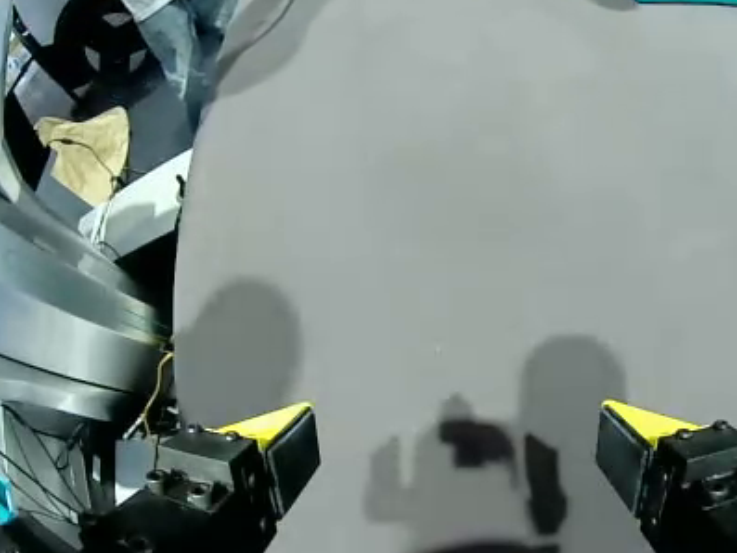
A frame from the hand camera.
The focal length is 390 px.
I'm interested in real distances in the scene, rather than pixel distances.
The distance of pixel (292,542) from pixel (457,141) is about 37.0 cm.
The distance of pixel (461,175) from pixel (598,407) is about 21.5 cm.
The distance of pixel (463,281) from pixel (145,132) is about 244.8 cm.
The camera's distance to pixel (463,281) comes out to 28.6 cm.
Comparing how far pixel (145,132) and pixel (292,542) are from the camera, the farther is pixel (145,132).
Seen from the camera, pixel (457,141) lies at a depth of 33.2 cm.
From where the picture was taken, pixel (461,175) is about 31.8 cm away.
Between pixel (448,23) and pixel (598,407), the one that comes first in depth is pixel (598,407).
